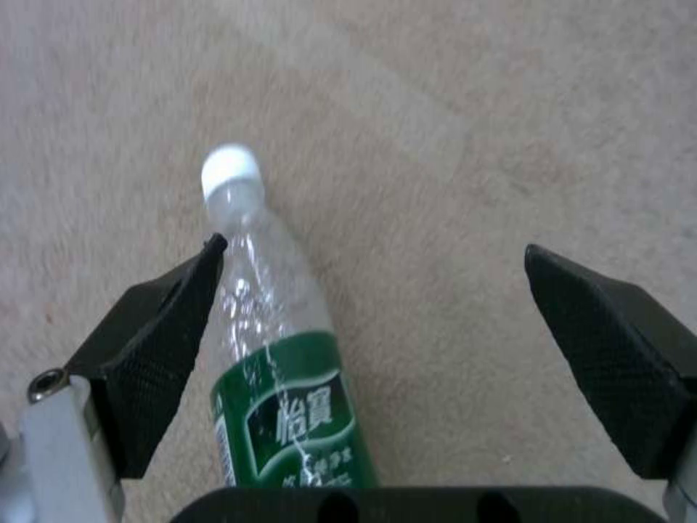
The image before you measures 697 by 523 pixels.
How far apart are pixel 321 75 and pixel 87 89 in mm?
145

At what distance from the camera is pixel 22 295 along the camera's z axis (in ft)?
0.58

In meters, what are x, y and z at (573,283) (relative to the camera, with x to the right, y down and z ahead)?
(0.061, 0.004, 0.098)

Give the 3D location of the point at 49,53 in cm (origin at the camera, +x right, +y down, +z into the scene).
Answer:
(-19.2, -10.0, 22.7)

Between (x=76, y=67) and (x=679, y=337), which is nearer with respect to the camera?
(x=679, y=337)

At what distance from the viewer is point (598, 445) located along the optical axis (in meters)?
0.17

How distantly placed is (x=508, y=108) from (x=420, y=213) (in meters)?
0.09

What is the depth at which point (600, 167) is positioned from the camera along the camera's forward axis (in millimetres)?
229

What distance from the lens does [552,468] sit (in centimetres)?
16.8

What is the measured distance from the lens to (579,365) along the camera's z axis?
0.10 meters

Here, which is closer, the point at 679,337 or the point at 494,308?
the point at 679,337

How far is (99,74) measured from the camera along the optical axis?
0.22m

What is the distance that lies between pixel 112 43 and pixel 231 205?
0.15 metres

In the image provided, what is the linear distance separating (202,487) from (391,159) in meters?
0.16

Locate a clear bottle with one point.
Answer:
(280,341)

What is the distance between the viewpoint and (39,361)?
167 millimetres

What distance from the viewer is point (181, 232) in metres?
0.19

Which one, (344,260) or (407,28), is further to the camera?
(407,28)
